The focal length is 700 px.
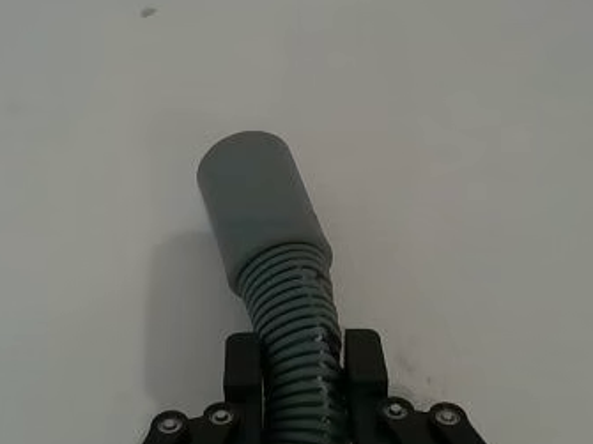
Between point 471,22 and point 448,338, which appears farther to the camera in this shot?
point 471,22

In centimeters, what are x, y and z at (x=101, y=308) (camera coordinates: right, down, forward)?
(-5.4, 2.4, 19.1)

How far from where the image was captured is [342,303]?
0.617ft

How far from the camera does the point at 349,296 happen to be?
0.190 m

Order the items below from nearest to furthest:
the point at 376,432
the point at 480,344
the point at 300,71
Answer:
the point at 376,432 → the point at 480,344 → the point at 300,71

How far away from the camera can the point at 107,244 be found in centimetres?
20.3

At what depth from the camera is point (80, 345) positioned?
0.605 ft

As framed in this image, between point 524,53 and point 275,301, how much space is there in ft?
0.438

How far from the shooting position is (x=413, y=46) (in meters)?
0.244

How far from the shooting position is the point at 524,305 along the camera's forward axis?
0.615ft

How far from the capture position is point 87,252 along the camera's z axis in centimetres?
20.1

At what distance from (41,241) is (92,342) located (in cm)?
3.8

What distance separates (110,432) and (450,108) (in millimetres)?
144

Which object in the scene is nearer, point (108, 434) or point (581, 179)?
point (108, 434)

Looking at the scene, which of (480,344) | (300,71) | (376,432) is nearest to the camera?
(376,432)

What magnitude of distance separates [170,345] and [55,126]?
0.089m

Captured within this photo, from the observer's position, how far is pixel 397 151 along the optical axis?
219mm

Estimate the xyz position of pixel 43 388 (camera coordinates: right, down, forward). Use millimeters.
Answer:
(-66, 44, 177)

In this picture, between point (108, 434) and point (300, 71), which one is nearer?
point (108, 434)

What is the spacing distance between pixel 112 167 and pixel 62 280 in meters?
0.041

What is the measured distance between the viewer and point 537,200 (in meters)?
0.208

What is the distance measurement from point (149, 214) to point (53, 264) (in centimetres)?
3.1

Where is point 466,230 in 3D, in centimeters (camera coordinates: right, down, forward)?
(4.9, 0.3, 20.2)
